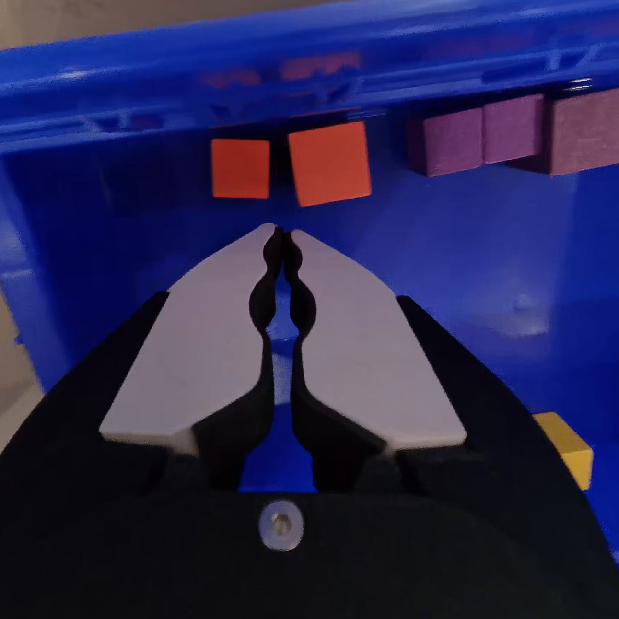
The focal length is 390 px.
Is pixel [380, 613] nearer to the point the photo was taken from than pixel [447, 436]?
yes
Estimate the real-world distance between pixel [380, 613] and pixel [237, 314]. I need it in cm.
5.7 centimetres
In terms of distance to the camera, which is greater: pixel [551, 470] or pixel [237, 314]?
pixel [237, 314]
